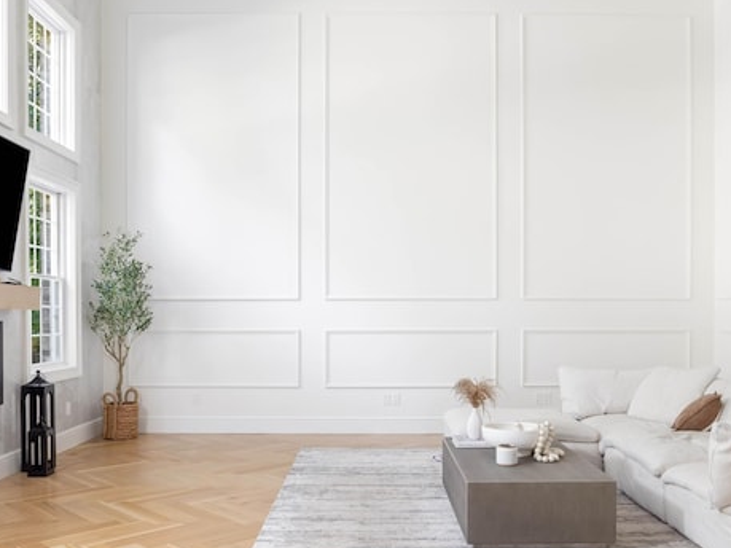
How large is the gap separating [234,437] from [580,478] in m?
4.18

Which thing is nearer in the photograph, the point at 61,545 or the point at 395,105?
the point at 61,545

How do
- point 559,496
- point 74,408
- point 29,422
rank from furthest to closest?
point 74,408
point 29,422
point 559,496

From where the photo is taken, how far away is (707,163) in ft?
25.2

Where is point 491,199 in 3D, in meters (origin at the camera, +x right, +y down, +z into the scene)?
(1.21, -0.71, 7.65)

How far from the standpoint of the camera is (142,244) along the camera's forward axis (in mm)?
7584

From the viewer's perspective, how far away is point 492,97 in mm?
7671

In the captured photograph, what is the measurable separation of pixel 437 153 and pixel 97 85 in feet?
10.8

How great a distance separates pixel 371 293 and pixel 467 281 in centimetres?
92

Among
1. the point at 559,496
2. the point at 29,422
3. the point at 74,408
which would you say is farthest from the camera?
the point at 74,408

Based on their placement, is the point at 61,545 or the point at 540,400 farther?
the point at 540,400

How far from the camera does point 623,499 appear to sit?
475cm

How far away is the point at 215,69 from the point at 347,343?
291cm

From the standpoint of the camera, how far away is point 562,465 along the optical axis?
160 inches

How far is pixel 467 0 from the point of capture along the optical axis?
769 centimetres

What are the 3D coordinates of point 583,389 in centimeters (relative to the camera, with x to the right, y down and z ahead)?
(170, 90, 619)

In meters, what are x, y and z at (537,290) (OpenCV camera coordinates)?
(1.65, 0.16, 7.63)

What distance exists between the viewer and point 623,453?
4884mm

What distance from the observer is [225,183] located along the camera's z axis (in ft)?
24.9

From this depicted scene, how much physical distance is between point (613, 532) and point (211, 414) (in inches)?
183

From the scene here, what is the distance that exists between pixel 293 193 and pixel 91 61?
2.23m

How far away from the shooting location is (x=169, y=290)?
7.55m

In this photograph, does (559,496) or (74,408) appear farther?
(74,408)
